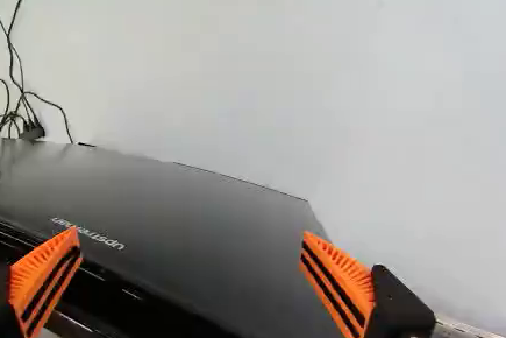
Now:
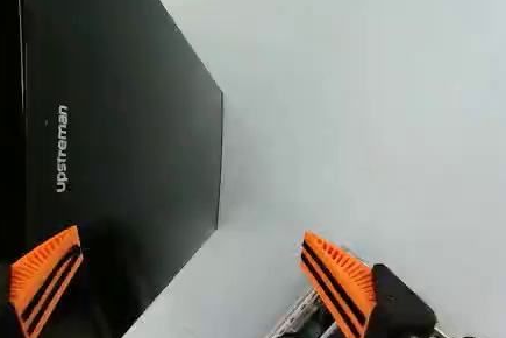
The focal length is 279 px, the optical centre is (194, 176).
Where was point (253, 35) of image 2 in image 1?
[187, 106]
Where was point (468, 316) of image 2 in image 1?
[485, 307]
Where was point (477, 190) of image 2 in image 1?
[443, 181]
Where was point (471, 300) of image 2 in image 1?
[482, 289]
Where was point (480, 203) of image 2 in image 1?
[451, 193]
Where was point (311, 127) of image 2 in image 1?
[266, 170]
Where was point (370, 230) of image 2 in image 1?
[357, 250]
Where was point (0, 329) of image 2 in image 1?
on the gripper
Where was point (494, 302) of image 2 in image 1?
out of view
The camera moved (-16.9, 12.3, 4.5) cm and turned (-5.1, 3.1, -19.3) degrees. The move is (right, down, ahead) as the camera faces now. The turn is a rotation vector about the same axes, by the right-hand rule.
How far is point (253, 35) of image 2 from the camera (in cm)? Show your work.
Same point in image 1: (187, 106)
Lens distortion: small
Without the rotation = (187, 106) rotated by (5.1, -3.1, 19.3) degrees = (200, 78)
Parallax in x = 200 − 253 = -53 px
Pixels from centre = 200 − 194 = 6 px
Depth = (focal length × move right − pixels from centre × move ahead) / parallax = (279 × (-16.9) − 6 × 4.5) / (-53) = (-4715.1 − 27) / (-53) = -4742.1 / (-53) = 89.5 cm
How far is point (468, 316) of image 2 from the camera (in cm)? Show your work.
Same point in image 1: (485, 307)
Lens distortion: too large to triangulate
Depth by eye ≈ 75.0 cm
